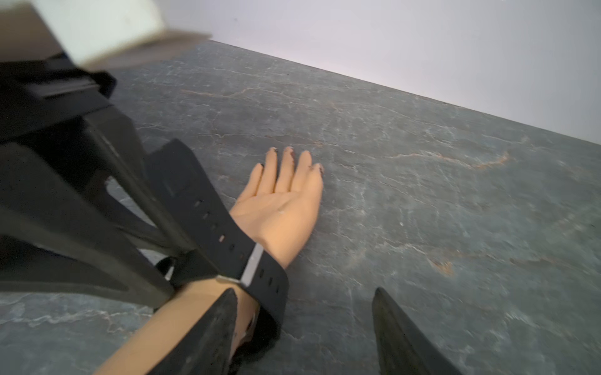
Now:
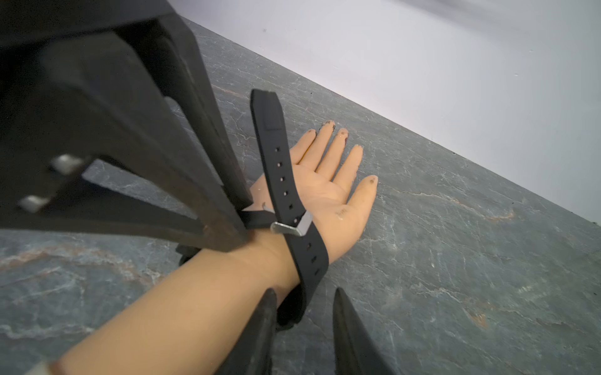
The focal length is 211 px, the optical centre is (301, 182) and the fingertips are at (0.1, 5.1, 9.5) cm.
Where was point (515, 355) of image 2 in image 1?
[477, 294]
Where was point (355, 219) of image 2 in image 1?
[299, 208]
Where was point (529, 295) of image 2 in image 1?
[507, 237]
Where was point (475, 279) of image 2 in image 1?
[446, 230]
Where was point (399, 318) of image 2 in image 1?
[359, 275]
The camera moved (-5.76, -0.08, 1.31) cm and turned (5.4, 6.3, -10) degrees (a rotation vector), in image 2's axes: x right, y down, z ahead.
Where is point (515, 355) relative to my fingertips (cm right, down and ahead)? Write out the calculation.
Same point in image 1: (477, 294)
Lens distortion: small
Without the rotation = (477, 294) rotated by (-5.4, -6.3, 10) degrees = (427, 338)
Shift in x = 427 - 515 = -88 px
Pixels from centre = 427 - 301 = 126 px
Depth = (focal length * move right - pixels from centre * move ahead) / shift = (211 * (-5.76) - 126 * 1.31) / (-88) = (-1215.36 - 165.06) / (-88) = -1380.42 / (-88) = 15.7 cm
Right of the camera: about 15.9 cm
Down from the camera: about 12.2 cm
Offset = (right, down, depth) - fingertips = (15.9, 12.2, 15.7) - (0.1, 5.1, 9.5) = (15.8, 7.1, 6.2) cm
Would the fingertips close on that exact spot? no
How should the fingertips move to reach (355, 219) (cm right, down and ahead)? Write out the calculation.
Same point in image 1: (299, 208)
Lens distortion: small
Without the rotation = (299, 208) rotated by (-5.4, -6.3, 10) degrees = (269, 226)
Shift in x = 269 - 355 = -86 px
Pixels from centre = 269 - 301 = -32 px
Depth = (focal length * move right - pixels from centre * move ahead) / shift = (211 * (-5.76) - (-32) * 1.31) / (-86) = (-1215.36 - (-41.92)) / (-86) = -1173.44 / (-86) = 13.6 cm
Right of the camera = (x - centre x) * depth / focal length = (355 - 301) * 13.6 / 211 = 3.5 cm
Down from the camera = (y - centre y) * depth / focal length = (219 - 182) * 13.6 / 211 = 2.4 cm
Offset = (right, down, depth) - fingertips = (3.5, 2.4, 13.6) - (0.1, 5.1, 9.5) = (3.4, -2.7, 4.1) cm
Would the fingertips close on that exact spot? no
